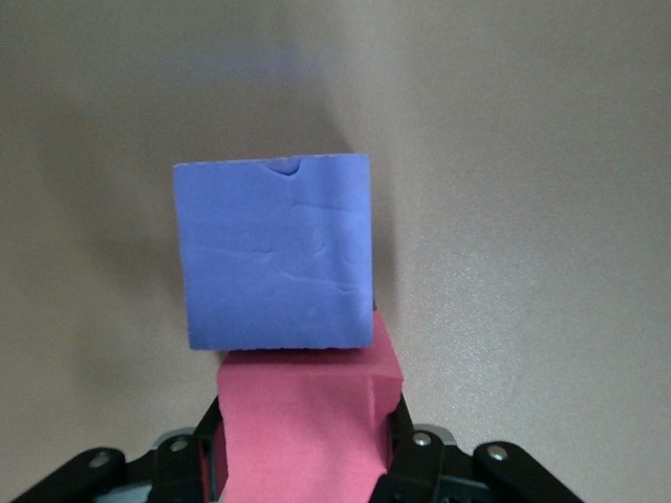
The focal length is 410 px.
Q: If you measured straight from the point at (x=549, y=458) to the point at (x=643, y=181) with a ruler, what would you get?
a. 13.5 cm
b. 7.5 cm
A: a. 13.5 cm
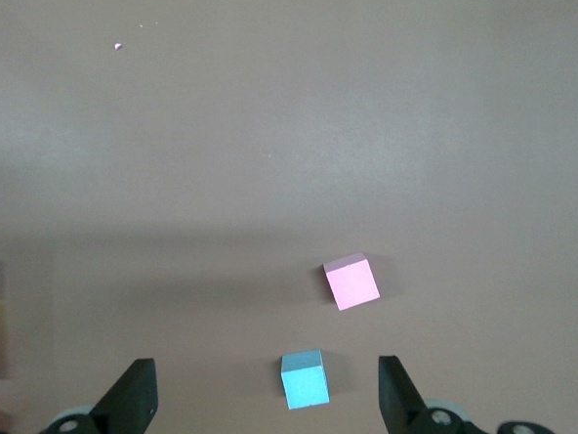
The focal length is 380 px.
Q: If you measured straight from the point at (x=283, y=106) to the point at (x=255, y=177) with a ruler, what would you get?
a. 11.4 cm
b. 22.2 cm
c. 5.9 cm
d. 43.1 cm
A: a. 11.4 cm
